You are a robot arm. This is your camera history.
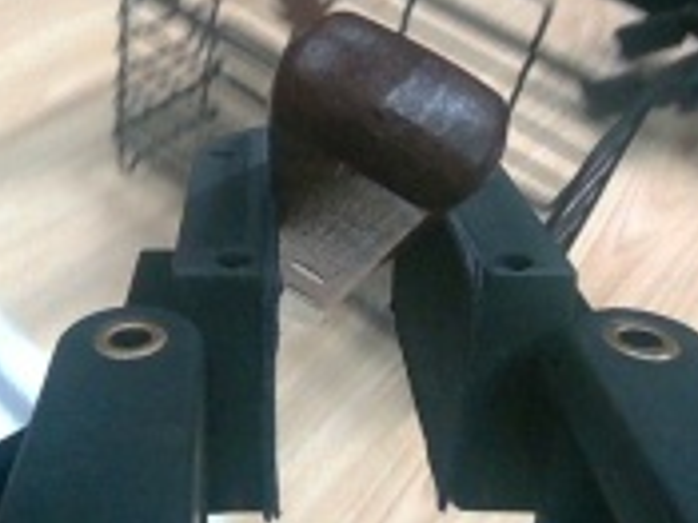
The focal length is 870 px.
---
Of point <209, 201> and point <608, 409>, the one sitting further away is point <209, 201>.
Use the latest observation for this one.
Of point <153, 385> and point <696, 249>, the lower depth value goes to point <153, 385>.
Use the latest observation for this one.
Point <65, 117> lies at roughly 17.7 inches from the camera.
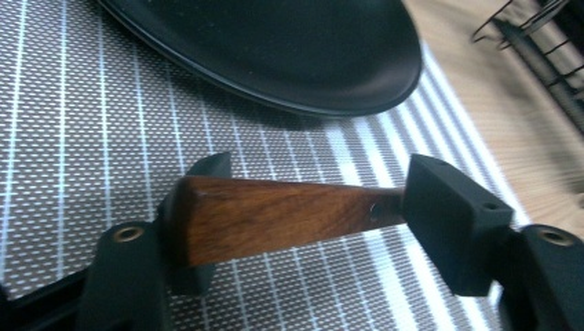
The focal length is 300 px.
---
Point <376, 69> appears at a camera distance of 7.3 inches.
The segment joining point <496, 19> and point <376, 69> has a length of 10.2 inches.
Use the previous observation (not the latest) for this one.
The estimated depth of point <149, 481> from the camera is 2.2 inches.
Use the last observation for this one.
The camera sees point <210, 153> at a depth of 5.0 inches.
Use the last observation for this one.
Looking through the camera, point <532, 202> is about 9.0 inches away.
